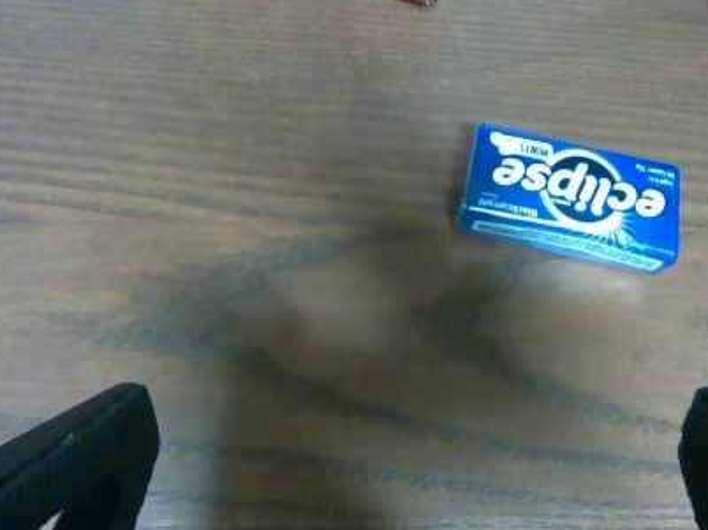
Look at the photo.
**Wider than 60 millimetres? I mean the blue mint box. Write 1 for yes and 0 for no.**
0

